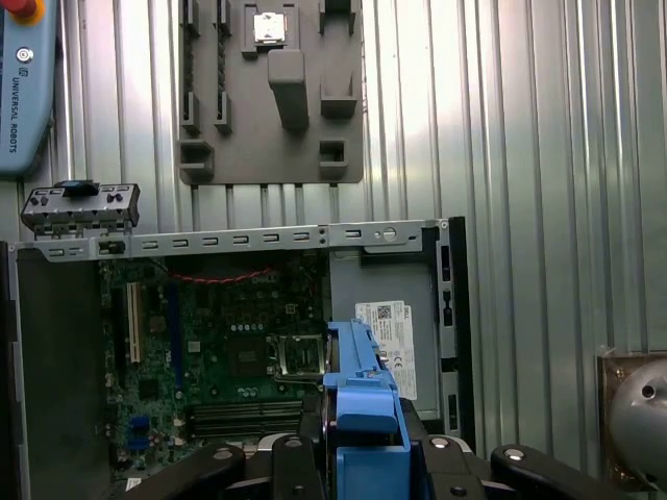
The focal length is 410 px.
<question>Relative to the blue carrier seen at column 360, row 400, how far back does point column 205, row 244 sit in centimeters?</question>
<answer>17.8</answer>
<question>Relative to point column 69, row 379, how far back does point column 169, row 373 sit in centimeters?</question>
<answer>7.4</answer>
<question>what depth is point column 608, row 149 at
Report lengths in centimeters.</question>
<answer>48.6</answer>
